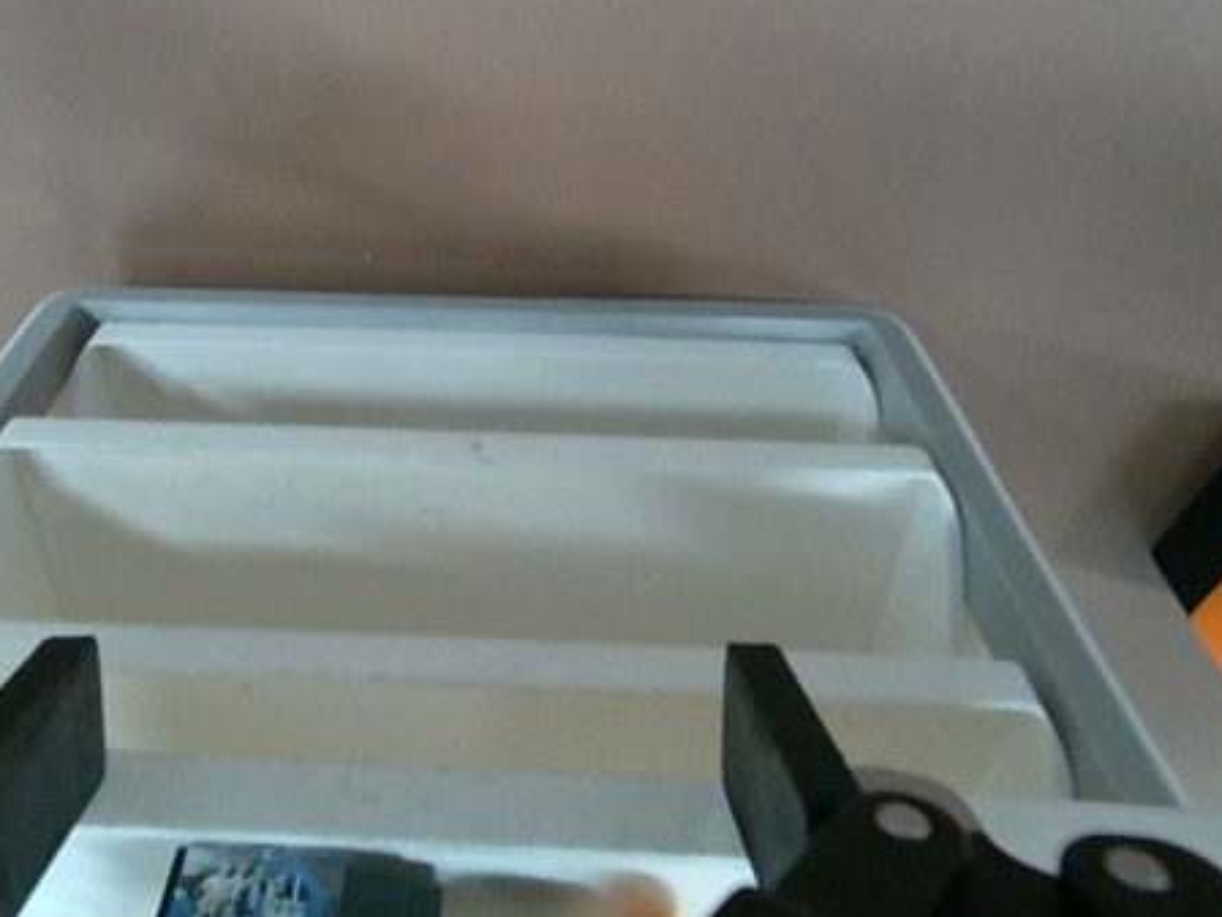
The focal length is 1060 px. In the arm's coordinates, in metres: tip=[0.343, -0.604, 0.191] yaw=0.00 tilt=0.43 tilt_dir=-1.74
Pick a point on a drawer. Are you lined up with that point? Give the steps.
Drawer: at (417, 804)
Where the gripper would land: (492, 190)
Offset right in the image ≈ 0.000 m
Offset up in the image ≈ -0.023 m
Image right, in the arm's axes = (cos(yaw), sin(yaw)) = (cos(0.00), sin(0.00)) = (1.000, 0.000)
Image up, in the arm's axes = (-sin(yaw), cos(yaw)) = (0.000, 1.000)
Move = offset right × image right + offset up × image up = 0.000 × (1.000, 0.000) + (-0.023) × (0.000, 1.000) = (0.000, -0.023) m
Goal = tip + move = (0.343, -0.604) + (0.000, -0.023) = (0.343, -0.627) m
Distance to move = √(0.000² + (-0.023)²) = 0.023 m
Lined up (within 0.02 m)? 0.023 ≥ 0.02, so no
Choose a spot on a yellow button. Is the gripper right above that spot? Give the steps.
Yellow button: at (621, 907)
Where the gripper would land: (492, 190)
Offset right in the image ≈ 0.034 m
Offset up in the image ≈ -0.037 m
Image right, in the arm's axes = (cos(yaw), sin(yaw)) = (cos(0.00), sin(0.00)) = (1.000, 0.000)
Image up, in the arm's axes = (-sin(yaw), cos(yaw)) = (0.000, 1.000)
Move = offset right × image right + offset up × image up = 0.034 × (1.000, 0.000) + (-0.037) × (0.000, 1.000) = (0.034, -0.037) m
Goal = tip + move = (0.343, -0.604) + (0.034, -0.037) = (0.377, -0.641) m
Distance to move = √(0.034² + (-0.037)²) = 0.050 m
Lined up (within 0.02 m)? 0.050 ≥ 0.02, so no
